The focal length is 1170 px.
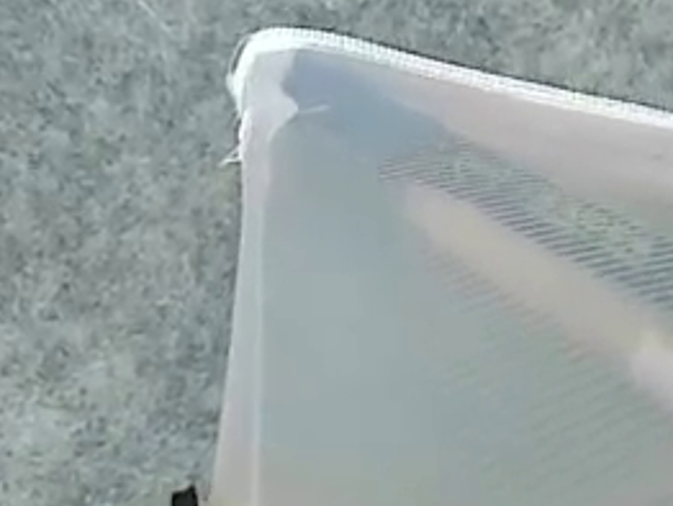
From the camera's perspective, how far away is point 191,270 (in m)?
0.261

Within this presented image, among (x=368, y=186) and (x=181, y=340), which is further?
(x=181, y=340)

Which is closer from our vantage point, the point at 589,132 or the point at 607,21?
the point at 589,132

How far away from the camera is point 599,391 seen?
7.48 inches

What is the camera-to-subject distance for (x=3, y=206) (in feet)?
0.828

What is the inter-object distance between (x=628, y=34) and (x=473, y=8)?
37 millimetres

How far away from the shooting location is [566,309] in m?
0.197

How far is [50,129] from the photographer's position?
254mm

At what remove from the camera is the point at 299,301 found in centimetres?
18.5

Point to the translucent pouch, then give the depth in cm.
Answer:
(612,409), 18.9 cm

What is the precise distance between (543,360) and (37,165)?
12.3 cm

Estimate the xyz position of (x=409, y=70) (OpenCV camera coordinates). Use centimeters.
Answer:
(1.5, -3.7, 24.4)

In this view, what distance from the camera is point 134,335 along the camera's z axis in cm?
25.9

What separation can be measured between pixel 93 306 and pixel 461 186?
9.7 cm

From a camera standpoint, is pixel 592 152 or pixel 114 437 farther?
pixel 114 437

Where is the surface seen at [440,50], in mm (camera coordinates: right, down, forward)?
(23, -44, 265)

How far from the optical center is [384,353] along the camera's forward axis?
0.598 feet

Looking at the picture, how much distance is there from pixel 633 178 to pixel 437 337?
5.0 centimetres
